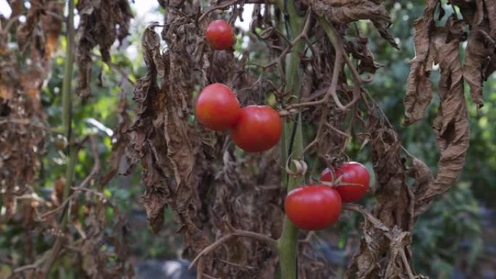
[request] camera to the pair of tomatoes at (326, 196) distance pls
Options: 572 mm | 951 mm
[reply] 951 mm
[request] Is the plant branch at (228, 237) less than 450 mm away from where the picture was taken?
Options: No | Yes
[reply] No
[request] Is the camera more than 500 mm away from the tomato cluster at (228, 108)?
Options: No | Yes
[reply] Yes
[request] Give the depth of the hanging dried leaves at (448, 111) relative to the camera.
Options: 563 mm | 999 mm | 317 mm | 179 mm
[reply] 999 mm
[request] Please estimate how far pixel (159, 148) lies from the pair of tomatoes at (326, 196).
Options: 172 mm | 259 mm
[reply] 259 mm
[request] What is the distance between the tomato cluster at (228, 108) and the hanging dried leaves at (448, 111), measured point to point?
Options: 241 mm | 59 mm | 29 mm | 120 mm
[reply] 241 mm
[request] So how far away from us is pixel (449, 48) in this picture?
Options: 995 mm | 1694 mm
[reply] 995 mm
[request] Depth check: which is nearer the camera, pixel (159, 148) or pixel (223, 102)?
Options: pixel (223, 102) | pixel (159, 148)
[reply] pixel (223, 102)
